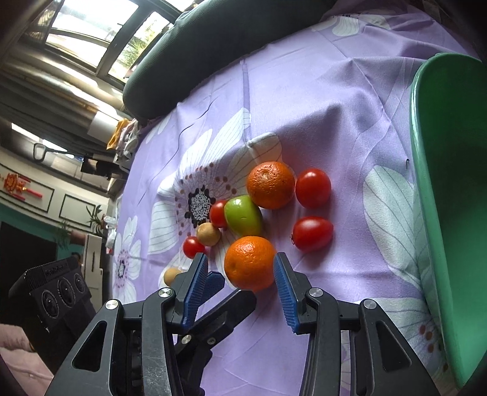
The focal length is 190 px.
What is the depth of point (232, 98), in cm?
27.0
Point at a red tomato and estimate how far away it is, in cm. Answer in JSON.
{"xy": [313, 185], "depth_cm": 13.1}
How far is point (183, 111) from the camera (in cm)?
37.2
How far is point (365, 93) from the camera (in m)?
0.14
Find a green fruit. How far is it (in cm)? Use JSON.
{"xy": [242, 213], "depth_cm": 16.3}
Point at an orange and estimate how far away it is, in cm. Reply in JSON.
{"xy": [271, 183], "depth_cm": 14.7}
